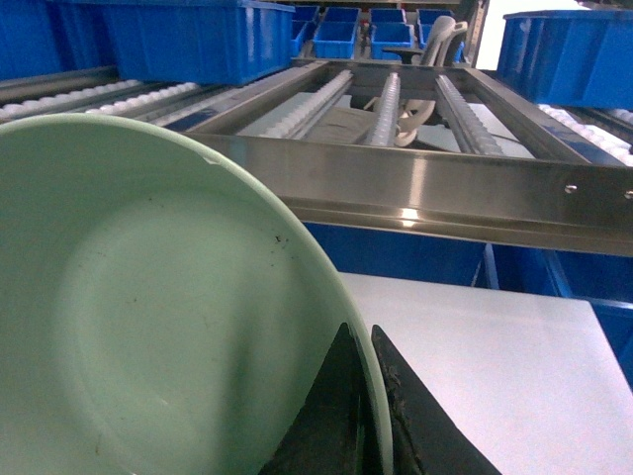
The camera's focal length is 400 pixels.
> The green bowl at (149, 317) is how far from the camera? Reply in plain English.
It's roughly 123mm from the lens.
> Is the point at (65, 90) at a shallower depth than the point at (327, 411)? Write 1 for yes and 0 for no.
0
> Tell me the distance between the point at (263, 196) and the green bowl at (149, 317). Reply in plain English.
Somewhere around 70mm.
